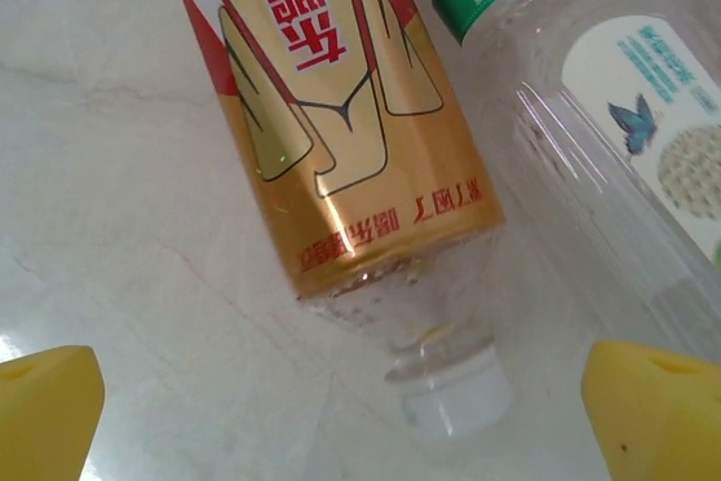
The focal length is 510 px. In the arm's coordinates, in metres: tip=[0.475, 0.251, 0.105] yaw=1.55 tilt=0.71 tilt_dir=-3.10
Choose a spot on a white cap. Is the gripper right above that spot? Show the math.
White cap: at (454, 396)
Where the gripper would land: (352, 342)
Gap right in the picture ≈ 0.026 m
Gap up in the picture ≈ -0.010 m
Picture right, in the arm's axes = (cos(yaw), sin(yaw)) = (cos(1.55), sin(1.55)) = (0.021, 1.000)
Picture up, in the arm's axes = (-sin(yaw), cos(yaw)) = (-1.000, 0.021)
Move = gap right · picture right + gap up · picture up = 0.026 · (0.021, 1.000) + (-0.010) · (-1.000, 0.021) = (0.011, 0.026) m
Goal = tip + move = (0.475, 0.251) + (0.011, 0.026) = (0.486, 0.277) m
Length of the move = √(0.011² + 0.026²) = 0.028 m
Lined up (within 0.02 m)? 0.028 ≥ 0.02, so no
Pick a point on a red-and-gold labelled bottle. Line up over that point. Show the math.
Red-and-gold labelled bottle: at (326, 88)
Where the gripper would land: (352, 342)
Gap right in the picture ≈ -0.004 m
Gap up in the picture ≈ 0.066 m
Picture right, in the arm's axes = (cos(yaw), sin(yaw)) = (cos(1.55), sin(1.55)) = (0.021, 1.000)
Picture up, in the arm's axes = (-sin(yaw), cos(yaw)) = (-1.000, 0.021)
Move = gap right · picture right + gap up · picture up = -0.004 · (0.021, 1.000) + 0.066 · (-1.000, 0.021) = (-0.066, -0.003) m
Goal = tip + move = (0.475, 0.251) + (-0.066, -0.003) = (0.409, 0.248) m
Length of the move = √((-0.066)² + (-0.003)²) = 0.066 m
Lined up before moving (within 0.02 m)? 0.066 ≥ 0.02, so no
